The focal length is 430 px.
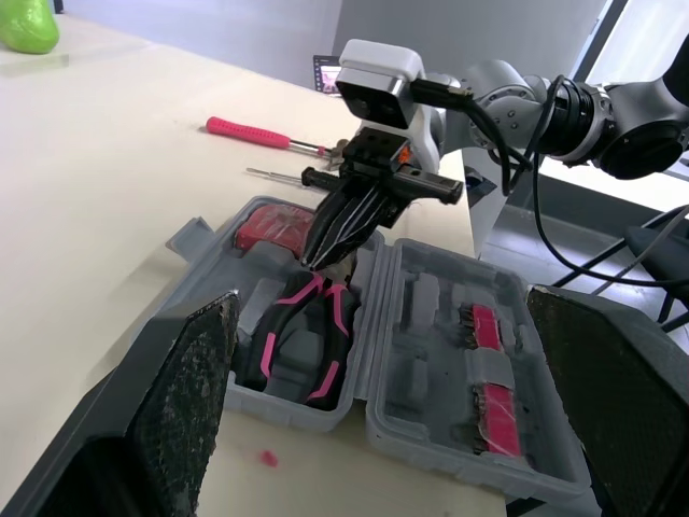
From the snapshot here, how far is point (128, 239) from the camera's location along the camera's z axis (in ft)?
1.01

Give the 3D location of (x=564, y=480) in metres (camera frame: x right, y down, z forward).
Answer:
(0.108, 0.110, 0.210)

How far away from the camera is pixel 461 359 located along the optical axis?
0.885 ft

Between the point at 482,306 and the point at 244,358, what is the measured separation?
17.4 cm

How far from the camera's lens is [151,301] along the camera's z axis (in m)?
0.26

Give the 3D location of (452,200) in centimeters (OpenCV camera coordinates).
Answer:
(6.3, -3.6, 25.5)

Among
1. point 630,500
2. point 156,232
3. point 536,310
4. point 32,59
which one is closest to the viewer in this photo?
point 630,500

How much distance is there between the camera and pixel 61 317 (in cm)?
23.9

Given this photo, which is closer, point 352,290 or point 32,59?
point 352,290

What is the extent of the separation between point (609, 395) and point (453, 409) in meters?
0.17

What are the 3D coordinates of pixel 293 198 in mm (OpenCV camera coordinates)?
(-53, -60, 410)

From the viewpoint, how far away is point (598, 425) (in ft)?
0.25

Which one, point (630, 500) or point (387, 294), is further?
point (387, 294)

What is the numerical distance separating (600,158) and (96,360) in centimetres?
39.6

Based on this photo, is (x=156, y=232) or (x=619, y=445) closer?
(x=619, y=445)

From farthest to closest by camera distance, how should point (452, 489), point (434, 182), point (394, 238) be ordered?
1. point (394, 238)
2. point (434, 182)
3. point (452, 489)

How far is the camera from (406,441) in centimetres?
20.4

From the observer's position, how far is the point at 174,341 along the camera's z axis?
0.224 ft

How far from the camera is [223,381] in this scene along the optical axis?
0.294 ft

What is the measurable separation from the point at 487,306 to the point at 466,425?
4.21 inches

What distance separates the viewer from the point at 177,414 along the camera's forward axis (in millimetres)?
67

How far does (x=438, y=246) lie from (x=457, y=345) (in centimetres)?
13.5

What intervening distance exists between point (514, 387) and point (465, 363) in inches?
1.23
